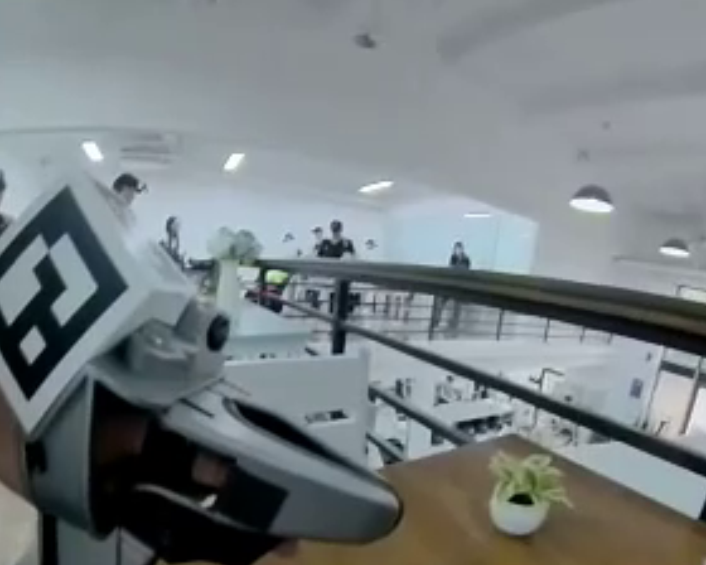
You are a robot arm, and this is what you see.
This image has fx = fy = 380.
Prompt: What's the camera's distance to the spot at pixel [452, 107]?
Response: 4.51 metres

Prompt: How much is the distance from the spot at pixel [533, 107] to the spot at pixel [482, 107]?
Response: 0.61 metres

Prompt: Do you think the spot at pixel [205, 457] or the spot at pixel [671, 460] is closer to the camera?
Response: the spot at pixel [205, 457]

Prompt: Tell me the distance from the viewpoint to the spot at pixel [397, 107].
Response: 4.40 metres

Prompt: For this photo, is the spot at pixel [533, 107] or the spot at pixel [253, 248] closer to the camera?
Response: the spot at pixel [253, 248]

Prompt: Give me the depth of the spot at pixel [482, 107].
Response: 4.57 metres

